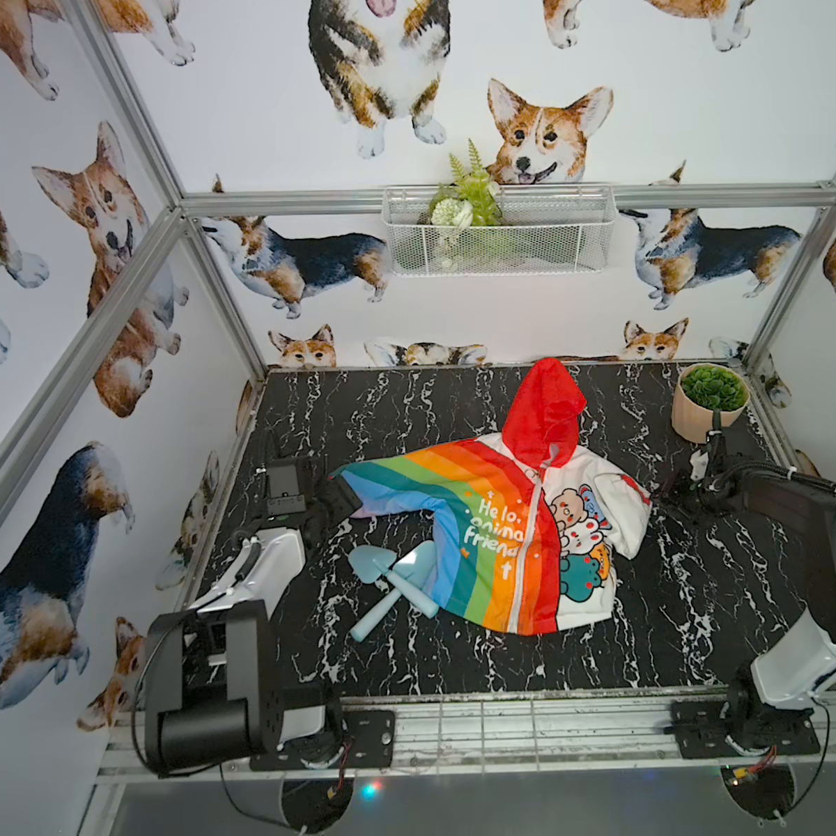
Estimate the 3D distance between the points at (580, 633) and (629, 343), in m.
0.688
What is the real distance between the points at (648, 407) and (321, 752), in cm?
87.5
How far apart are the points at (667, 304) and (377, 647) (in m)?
0.910
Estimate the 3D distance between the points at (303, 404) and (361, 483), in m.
0.277
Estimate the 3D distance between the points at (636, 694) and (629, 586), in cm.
16.5
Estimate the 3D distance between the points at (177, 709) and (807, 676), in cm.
63.0
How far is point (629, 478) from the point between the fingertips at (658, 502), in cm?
6.8
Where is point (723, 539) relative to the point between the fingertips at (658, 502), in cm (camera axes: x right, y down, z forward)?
10.9, 6.2, -3.0
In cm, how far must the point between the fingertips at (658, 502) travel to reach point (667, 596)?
17.4
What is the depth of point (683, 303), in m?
1.158
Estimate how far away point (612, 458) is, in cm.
106.4
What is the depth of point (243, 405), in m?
1.212
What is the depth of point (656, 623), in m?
0.861
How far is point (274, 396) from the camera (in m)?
1.210
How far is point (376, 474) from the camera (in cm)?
103.1
